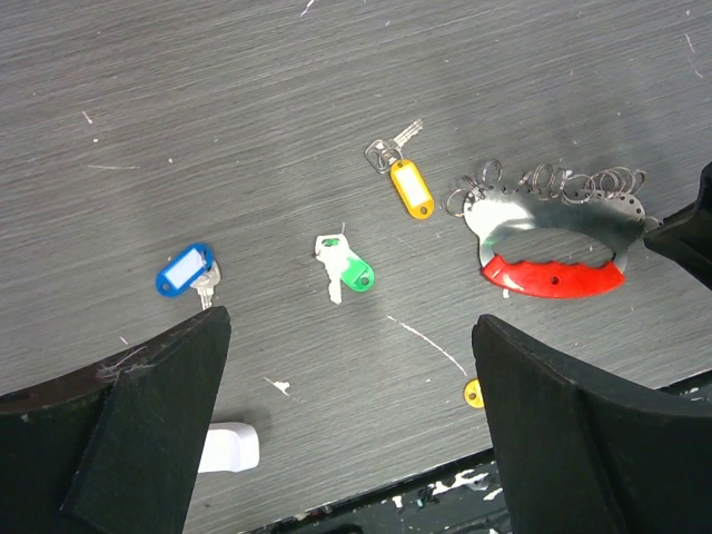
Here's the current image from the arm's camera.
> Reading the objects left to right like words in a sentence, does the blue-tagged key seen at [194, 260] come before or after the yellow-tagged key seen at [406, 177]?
before
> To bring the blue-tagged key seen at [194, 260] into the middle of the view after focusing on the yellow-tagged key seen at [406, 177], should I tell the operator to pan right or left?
left
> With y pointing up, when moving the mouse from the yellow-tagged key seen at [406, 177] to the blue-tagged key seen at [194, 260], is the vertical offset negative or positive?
negative
